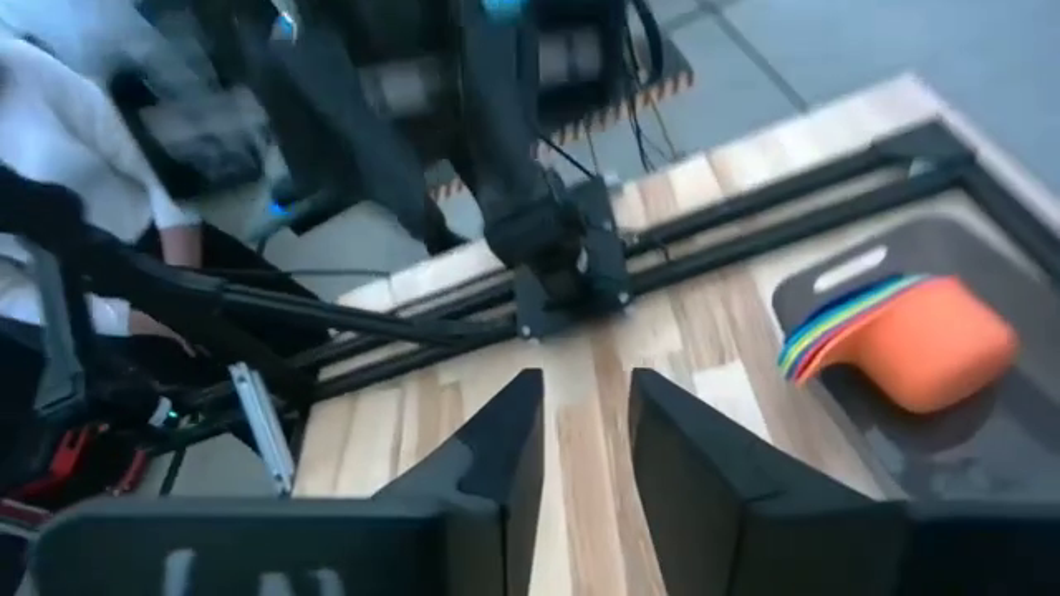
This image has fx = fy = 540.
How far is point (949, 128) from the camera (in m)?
0.48
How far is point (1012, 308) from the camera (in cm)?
38.6
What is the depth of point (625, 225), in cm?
60.2
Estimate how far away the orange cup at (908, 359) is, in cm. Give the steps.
Physical size ≈ 7.0 cm
Endpoints: (880, 310), (937, 409)
Size in the image = sqrt((937 - 880)^2 + (409 - 310)^2) = 114 px
Depth = focal length * physical size / size in the image = 540 * 7.0 / 114 = 33.2 cm
